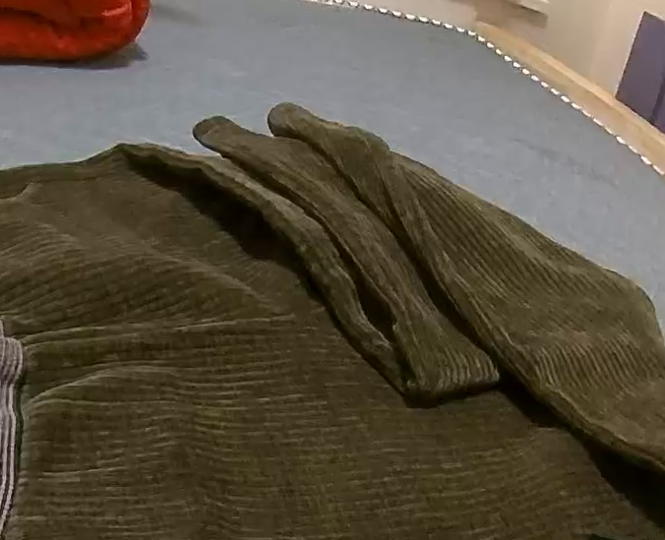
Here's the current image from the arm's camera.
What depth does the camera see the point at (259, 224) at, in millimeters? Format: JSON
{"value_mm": 498}
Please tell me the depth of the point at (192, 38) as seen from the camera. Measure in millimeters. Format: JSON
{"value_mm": 980}
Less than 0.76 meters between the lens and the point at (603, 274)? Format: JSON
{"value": true}
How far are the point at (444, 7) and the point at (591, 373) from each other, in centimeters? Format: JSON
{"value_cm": 122.0}
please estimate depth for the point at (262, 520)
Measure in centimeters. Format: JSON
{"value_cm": 31.4}
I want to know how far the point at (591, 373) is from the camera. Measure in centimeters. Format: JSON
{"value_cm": 45.9}
